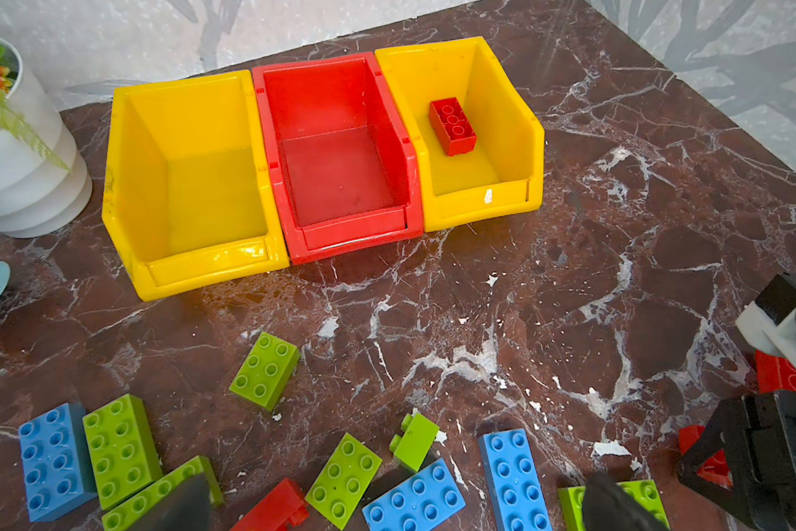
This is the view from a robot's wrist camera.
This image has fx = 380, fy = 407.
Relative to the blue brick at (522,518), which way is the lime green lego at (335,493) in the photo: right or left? left
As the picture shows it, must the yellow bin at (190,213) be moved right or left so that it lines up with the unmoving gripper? right
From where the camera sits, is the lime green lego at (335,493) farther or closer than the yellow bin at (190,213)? closer
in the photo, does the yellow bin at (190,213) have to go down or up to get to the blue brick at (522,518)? down
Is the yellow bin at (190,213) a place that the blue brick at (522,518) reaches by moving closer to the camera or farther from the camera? farther
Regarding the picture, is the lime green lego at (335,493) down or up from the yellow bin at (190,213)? down
